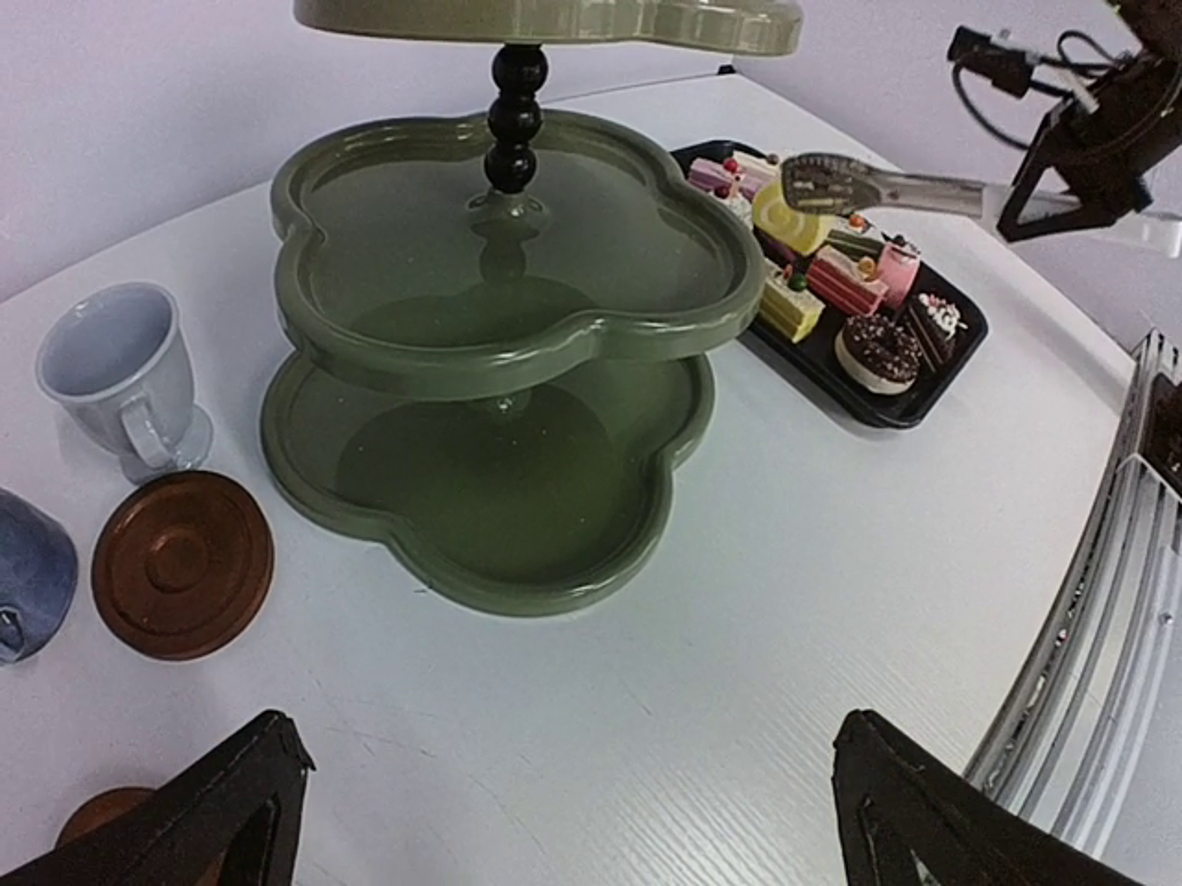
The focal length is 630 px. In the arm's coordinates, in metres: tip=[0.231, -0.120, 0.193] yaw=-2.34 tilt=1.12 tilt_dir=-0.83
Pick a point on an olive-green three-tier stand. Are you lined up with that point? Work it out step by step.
Olive-green three-tier stand: at (506, 287)
Spot straight below the gripper: (518, 820)
Offset right in the image: about -0.020 m
Offset up in the image: about 0.184 m
Image right, in the arm's axes = (cos(yaw), sin(yaw)) = (cos(-2.34), sin(-2.34)) = (-0.696, -0.718)
Image up, in the arm's axes = (-sin(yaw), cos(yaw)) = (0.718, -0.696)
Move = offset right * image right + offset up * image up = -0.020 * (-0.696, -0.718) + 0.184 * (0.718, -0.696) = (0.146, -0.114) m
Goal = tip + move = (0.231, -0.120) + (0.146, -0.114) = (0.377, -0.234) m
Length of the move = sqrt(0.146^2 + (-0.114)^2) = 0.185 m
Lined up (within 0.02 m)? 0.185 >= 0.02, so no
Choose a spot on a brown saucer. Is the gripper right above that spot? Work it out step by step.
Brown saucer: at (181, 567)
Spot straight below the gripper: (518, 820)
Offset right in the image: about -0.186 m
Offset up in the image: about 0.105 m
Image right, in the arm's axes = (cos(yaw), sin(yaw)) = (cos(-2.34), sin(-2.34)) = (-0.696, -0.718)
Image up, in the arm's axes = (-sin(yaw), cos(yaw)) = (0.718, -0.696)
Move = offset right * image right + offset up * image up = -0.186 * (-0.696, -0.718) + 0.105 * (0.718, -0.696) = (0.205, 0.060) m
Goal = tip + move = (0.231, -0.120) + (0.205, 0.060) = (0.436, -0.060) m
Length of the move = sqrt(0.205^2 + 0.060^2) = 0.214 m
Lined up (within 0.02 m)? 0.214 >= 0.02, so no
